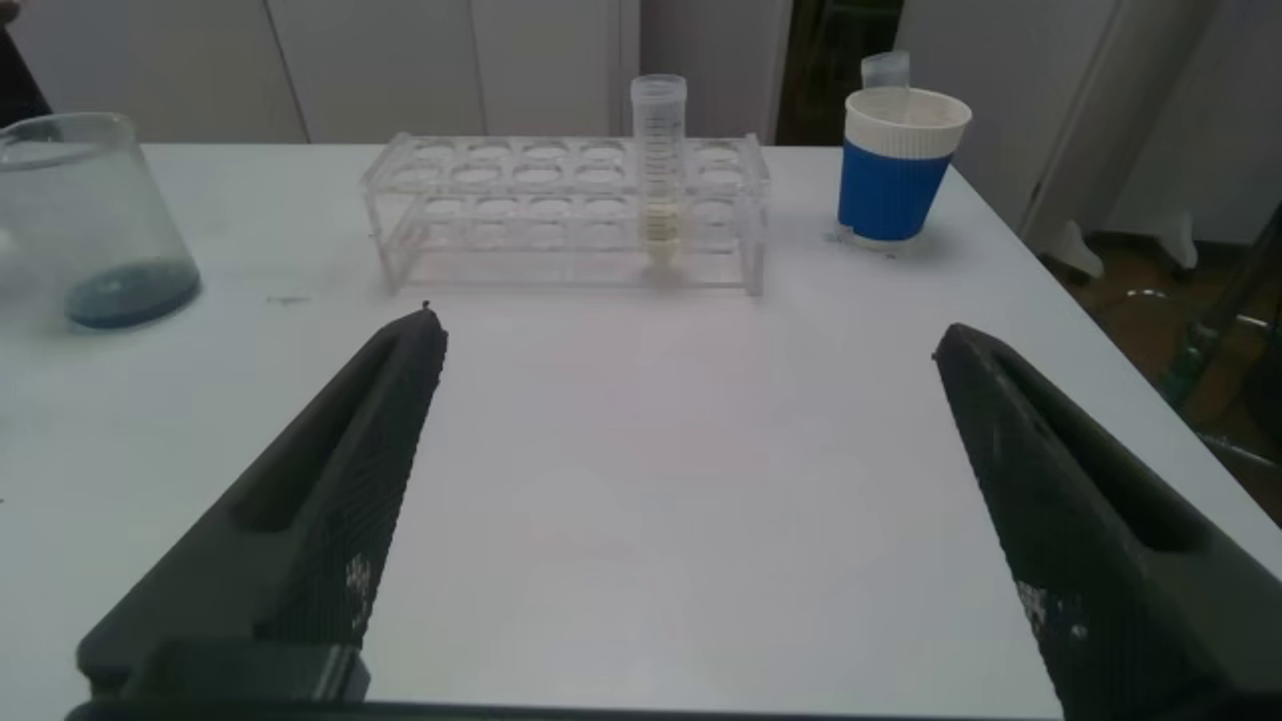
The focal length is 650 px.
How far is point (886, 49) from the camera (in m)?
2.48
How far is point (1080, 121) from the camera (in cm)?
141.5
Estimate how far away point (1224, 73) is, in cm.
154.3
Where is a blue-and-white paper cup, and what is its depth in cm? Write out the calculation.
Location: (902, 171)
Edges: (898, 244), (909, 89)
Apparent span = sqrt((909 - 898)^2 + (244 - 89)^2) = 155 px
Real span: about 10.3 cm
Depth = focal length * real span / apparent span = 650 * 10.3 / 155 = 43.2 cm
